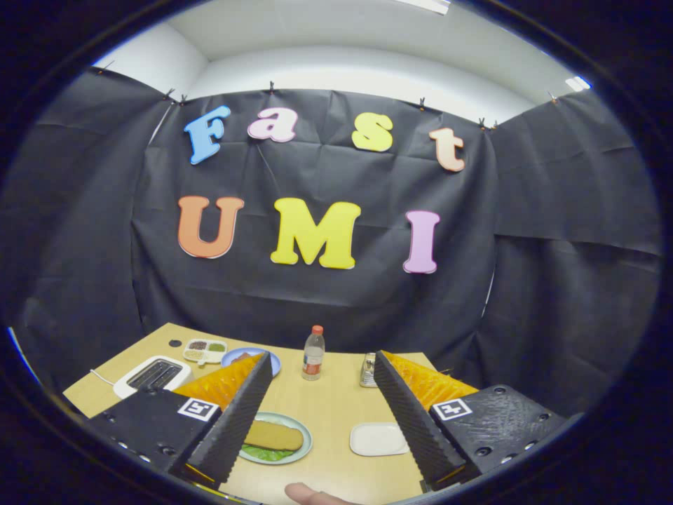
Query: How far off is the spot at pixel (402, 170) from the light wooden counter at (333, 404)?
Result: 107.7 cm
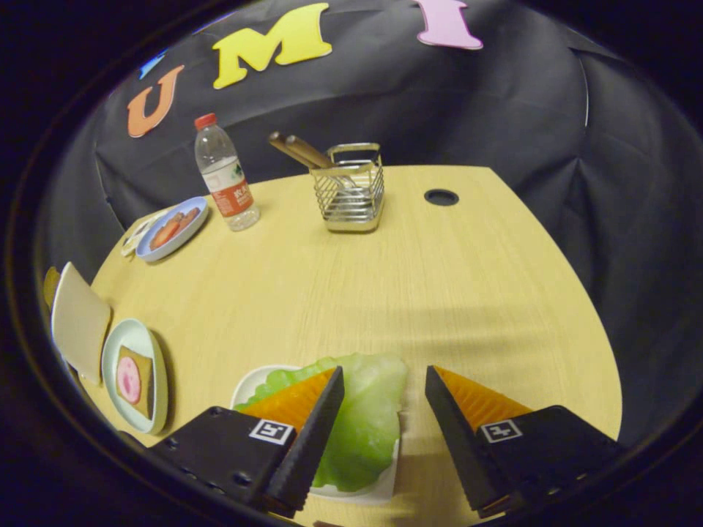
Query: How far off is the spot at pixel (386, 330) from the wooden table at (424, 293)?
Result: 5.8 cm
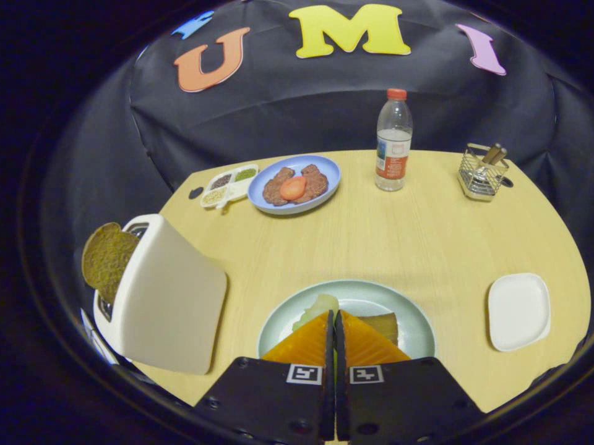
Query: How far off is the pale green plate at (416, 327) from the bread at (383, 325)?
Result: 4.1 cm
